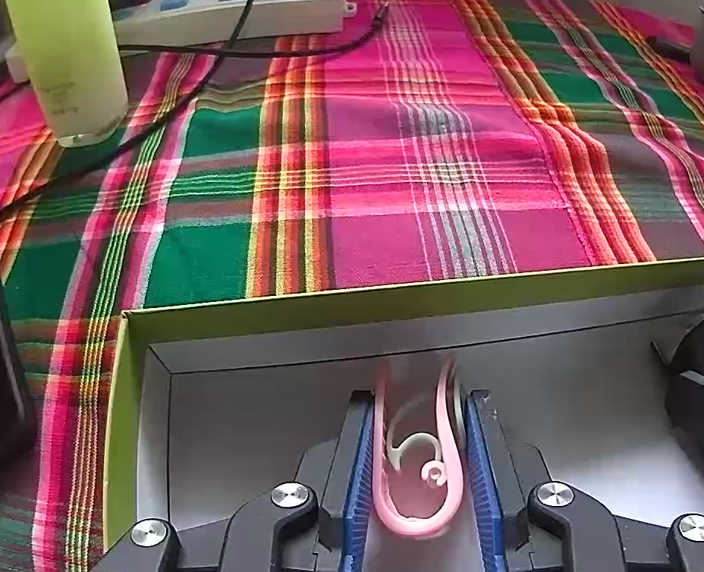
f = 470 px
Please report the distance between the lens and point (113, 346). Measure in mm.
143 millimeters

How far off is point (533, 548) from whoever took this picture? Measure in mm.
65 millimeters

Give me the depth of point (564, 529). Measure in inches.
2.6 inches

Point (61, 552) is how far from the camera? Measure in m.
0.105 meters

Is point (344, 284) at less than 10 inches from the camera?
Yes

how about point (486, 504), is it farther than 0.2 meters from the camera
No

